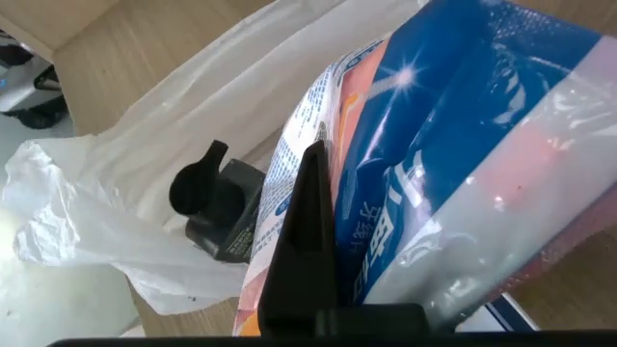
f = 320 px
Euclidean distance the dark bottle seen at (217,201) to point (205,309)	0.14 m
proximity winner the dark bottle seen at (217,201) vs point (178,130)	the dark bottle seen at (217,201)
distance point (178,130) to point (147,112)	0.03 m
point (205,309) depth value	0.28 m
